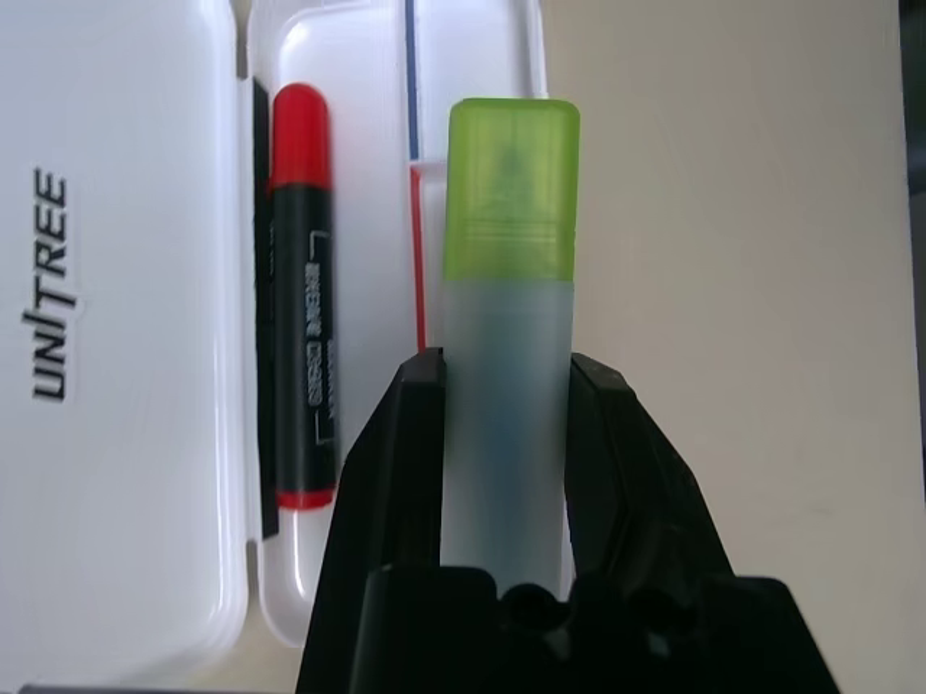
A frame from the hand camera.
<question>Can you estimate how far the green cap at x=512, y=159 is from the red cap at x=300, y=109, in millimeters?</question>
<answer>90 millimeters or so.</answer>
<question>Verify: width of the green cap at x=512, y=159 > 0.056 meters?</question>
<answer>No</answer>
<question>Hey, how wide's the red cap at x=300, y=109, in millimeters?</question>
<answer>I'd say 16 millimeters.</answer>
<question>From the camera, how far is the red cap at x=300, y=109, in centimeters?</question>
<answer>That's 16.9 centimeters.</answer>
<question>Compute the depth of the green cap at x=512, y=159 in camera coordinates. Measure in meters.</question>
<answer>Around 0.110 meters.</answer>
